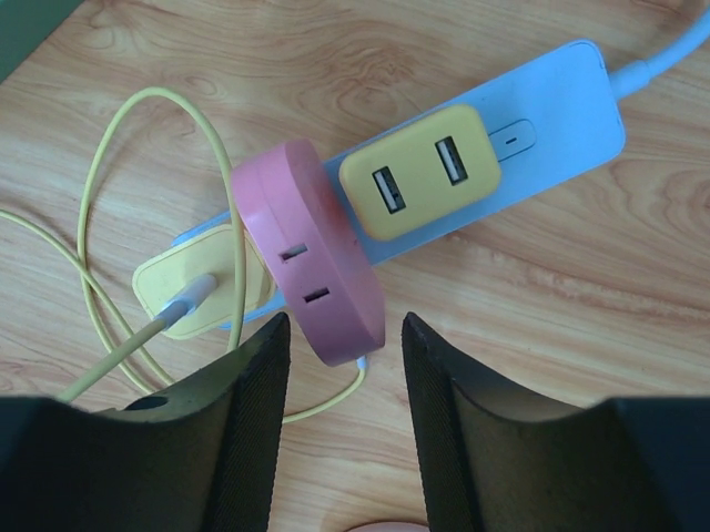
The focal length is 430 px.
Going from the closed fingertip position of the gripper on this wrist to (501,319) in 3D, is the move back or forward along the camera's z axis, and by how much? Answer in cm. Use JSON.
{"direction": "forward", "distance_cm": 5.0}

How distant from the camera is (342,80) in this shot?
6.84 inches

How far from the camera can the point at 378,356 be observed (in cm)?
20.8

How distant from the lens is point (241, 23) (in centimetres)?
17.0

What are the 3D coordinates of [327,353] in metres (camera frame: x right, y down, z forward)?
(-0.006, 0.024, 0.117)

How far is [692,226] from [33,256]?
0.299 m

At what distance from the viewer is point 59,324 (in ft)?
0.695

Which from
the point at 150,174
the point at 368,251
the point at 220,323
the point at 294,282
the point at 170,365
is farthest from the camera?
the point at 170,365

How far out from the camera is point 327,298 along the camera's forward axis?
4.33 inches

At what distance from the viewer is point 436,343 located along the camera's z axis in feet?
0.366

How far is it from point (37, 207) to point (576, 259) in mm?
246

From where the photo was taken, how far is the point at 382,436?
221 millimetres

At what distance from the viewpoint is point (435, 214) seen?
0.115m

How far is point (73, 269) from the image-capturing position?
203 mm

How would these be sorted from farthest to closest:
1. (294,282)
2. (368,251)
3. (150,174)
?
(150,174), (368,251), (294,282)

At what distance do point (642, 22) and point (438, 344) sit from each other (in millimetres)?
152

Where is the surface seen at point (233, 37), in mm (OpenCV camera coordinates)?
(-47, -91, 171)

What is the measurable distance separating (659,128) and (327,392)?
187mm

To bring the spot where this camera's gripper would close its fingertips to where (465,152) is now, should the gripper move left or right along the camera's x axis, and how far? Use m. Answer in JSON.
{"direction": "right", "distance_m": 0.031}

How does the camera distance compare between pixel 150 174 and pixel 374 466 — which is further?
pixel 374 466

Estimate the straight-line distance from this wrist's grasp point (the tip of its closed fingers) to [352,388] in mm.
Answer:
75

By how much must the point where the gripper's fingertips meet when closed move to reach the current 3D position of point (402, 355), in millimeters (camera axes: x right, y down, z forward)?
(26, 24, 58)

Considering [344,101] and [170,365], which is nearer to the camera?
[344,101]

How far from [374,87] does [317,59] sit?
2.5 cm

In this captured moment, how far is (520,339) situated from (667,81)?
122 millimetres

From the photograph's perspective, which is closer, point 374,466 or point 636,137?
point 636,137

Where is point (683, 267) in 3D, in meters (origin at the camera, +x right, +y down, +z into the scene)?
(0.148, 0.002, 0.188)
